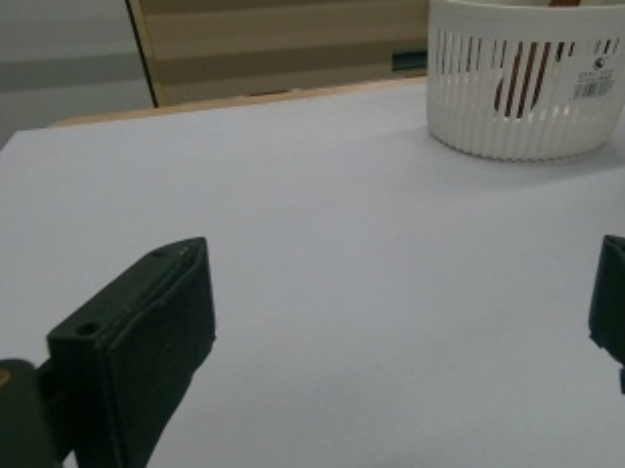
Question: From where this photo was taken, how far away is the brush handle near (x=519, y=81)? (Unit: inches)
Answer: 10.4 in.

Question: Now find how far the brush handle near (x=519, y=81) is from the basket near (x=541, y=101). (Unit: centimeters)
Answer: 2.0 cm.

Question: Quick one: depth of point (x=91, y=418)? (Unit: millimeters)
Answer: 64 mm.

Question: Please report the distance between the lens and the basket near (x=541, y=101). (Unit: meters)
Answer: 0.268 m.

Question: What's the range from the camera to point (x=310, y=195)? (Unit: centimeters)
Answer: 27.7 cm.

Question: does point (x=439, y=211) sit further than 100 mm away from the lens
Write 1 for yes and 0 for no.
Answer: 1

